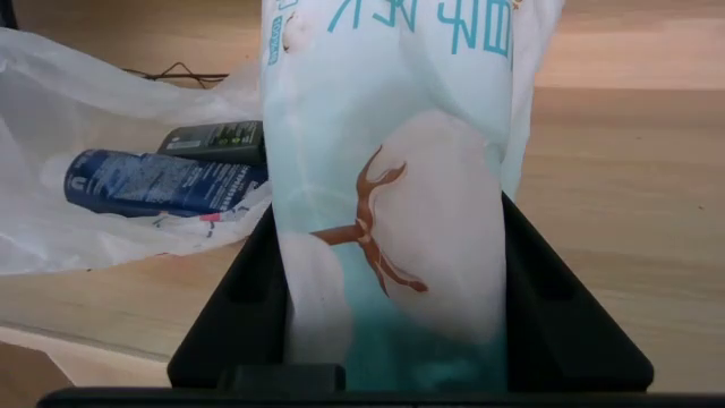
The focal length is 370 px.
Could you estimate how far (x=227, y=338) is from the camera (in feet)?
0.233

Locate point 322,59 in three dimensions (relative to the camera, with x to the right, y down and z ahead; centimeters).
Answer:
(-1.0, -3.4, 8.6)

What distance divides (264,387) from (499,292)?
52 mm

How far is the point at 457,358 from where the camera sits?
0.079 m

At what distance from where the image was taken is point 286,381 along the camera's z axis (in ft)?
0.202

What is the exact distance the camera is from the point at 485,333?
80 millimetres

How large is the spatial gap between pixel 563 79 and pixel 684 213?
0.301 m

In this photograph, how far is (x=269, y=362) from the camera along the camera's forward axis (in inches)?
2.78

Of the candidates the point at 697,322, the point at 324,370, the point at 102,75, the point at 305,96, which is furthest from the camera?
the point at 102,75

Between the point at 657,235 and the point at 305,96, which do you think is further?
the point at 657,235

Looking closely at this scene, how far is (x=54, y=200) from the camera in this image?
26.5 cm

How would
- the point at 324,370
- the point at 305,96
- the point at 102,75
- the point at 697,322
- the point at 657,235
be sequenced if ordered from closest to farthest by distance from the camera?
the point at 324,370
the point at 305,96
the point at 697,322
the point at 657,235
the point at 102,75

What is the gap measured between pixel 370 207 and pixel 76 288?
284mm

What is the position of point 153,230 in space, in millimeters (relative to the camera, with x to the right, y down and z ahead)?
(-138, 16, 241)

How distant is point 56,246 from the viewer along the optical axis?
0.214 m

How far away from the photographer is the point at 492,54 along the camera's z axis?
0.087 m

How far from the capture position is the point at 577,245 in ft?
0.930

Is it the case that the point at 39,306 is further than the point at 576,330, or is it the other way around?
the point at 39,306

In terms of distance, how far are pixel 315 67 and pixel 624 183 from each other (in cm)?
36.8

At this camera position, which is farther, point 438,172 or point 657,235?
point 657,235

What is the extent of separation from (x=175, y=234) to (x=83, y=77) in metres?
0.220

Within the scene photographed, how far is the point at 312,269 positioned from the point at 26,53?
1.251ft

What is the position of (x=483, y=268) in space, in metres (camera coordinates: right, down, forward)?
(0.026, 0.013, 0.080)
